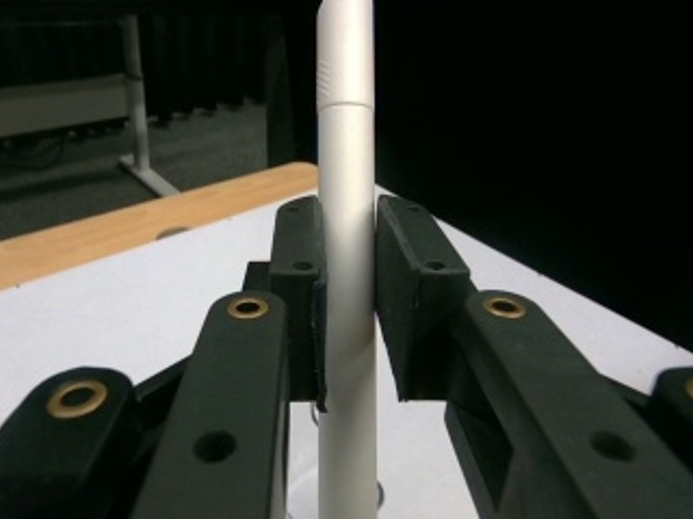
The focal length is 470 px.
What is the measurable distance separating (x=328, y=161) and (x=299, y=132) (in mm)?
1459

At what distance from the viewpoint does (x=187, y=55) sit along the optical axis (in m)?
2.24

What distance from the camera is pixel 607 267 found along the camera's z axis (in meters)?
0.68

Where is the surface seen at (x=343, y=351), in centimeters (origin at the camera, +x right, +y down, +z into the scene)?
(-0.1, 2.0, 10.0)

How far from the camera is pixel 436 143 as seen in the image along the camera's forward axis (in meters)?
0.87

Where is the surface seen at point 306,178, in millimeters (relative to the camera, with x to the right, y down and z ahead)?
(-54, -108, 625)

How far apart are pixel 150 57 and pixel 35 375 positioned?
220.3cm

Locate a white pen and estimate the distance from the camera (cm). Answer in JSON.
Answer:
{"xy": [347, 217], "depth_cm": 9.5}

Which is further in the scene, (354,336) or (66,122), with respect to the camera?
(66,122)

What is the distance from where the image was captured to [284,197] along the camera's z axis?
571 mm

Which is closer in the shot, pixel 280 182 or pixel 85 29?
pixel 280 182

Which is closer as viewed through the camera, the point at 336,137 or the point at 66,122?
the point at 336,137

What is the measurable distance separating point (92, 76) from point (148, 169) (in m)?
0.49

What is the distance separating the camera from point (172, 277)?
39.4cm

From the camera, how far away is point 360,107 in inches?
3.75

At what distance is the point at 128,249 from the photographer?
44.1 centimetres

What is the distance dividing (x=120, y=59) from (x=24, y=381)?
203.6 cm

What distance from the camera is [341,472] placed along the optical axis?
106 mm
